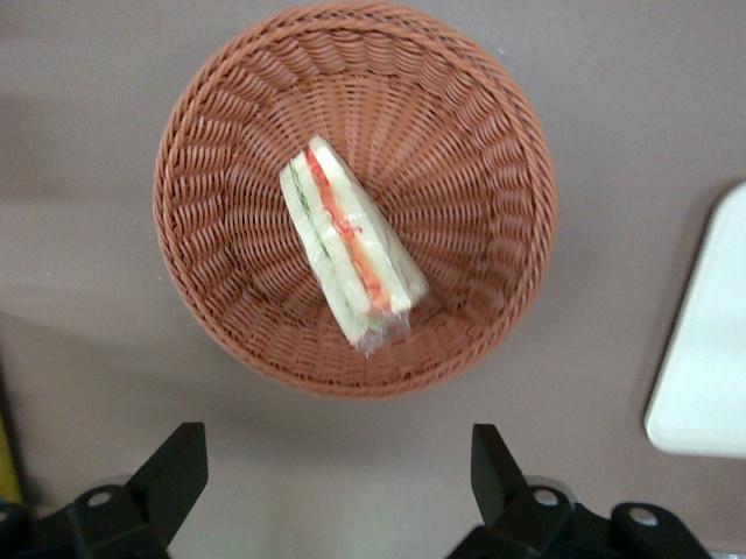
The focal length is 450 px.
Since the sandwich won't move, the basket at pixel (490, 153) must go to the left in the image to meet it.
To come in line with the gripper, the tray at pixel (705, 362) has to travel across the image to the left.
Toward the basket at pixel (490, 153), the sandwich must move in the image in this vertical direction: up.
Vertical direction in the photo, the basket at pixel (490, 153) to the tray at pixel (705, 362): down.
